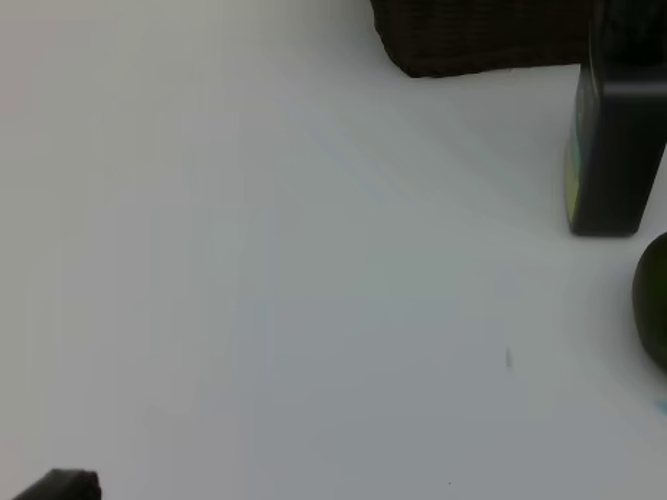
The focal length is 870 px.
Report the point-to-point distance between pixel column 175, row 348 and the dark brown basket at column 553, row 13. Report lengths in m. Reply in plain English. -> My estimate is 0.267 m.
What's the depth to the dark brown basket at column 553, row 13 (m)? Reply in plain English. -> Somewhere near 0.476 m.
depth from camera for pixel column 482, row 101
Report lengths in m. Reply in plain English. -> Pixel column 482, row 101 sits about 0.505 m away.
depth of pixel column 175, row 348
Report lengths in m. Reply in plain English. -> Pixel column 175, row 348 sits about 0.420 m away.
